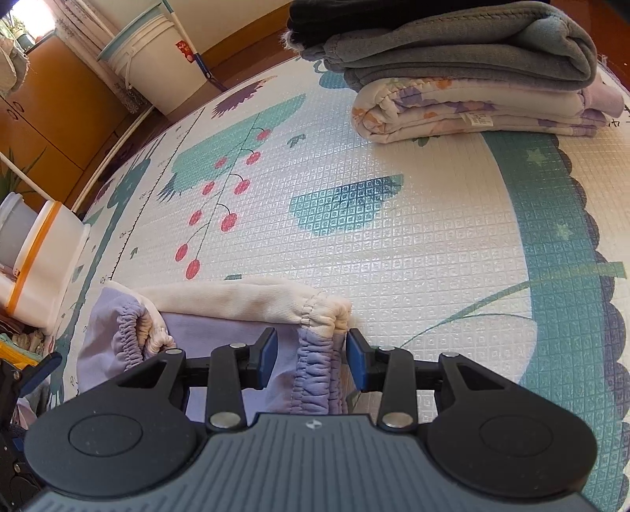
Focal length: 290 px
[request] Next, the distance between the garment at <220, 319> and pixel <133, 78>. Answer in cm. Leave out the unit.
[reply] 126.5
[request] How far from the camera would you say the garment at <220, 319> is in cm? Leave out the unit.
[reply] 19.7
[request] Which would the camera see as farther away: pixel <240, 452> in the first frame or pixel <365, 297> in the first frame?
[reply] pixel <365, 297> in the first frame
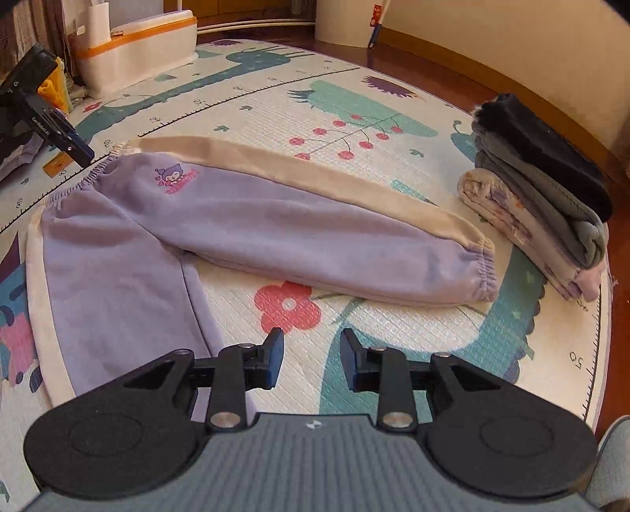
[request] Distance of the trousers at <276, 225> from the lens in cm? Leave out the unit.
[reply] 30.1
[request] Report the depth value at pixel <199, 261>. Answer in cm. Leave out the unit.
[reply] 27.5
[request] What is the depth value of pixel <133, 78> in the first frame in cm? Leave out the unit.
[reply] 87.4
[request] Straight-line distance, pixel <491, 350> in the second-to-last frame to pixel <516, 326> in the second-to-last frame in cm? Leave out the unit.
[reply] 2.0
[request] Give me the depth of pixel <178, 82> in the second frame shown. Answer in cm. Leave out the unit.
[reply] 59.3
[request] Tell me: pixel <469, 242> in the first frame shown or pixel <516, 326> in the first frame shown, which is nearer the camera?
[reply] pixel <516, 326> in the first frame shown
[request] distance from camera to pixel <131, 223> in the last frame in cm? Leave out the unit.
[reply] 28.6
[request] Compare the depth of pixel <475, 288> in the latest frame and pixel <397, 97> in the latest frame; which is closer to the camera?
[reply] pixel <475, 288> in the latest frame
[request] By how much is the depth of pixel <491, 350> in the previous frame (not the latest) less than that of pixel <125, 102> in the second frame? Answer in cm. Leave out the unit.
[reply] 39.0
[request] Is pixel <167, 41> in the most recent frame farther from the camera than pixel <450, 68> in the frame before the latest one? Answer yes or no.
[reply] yes
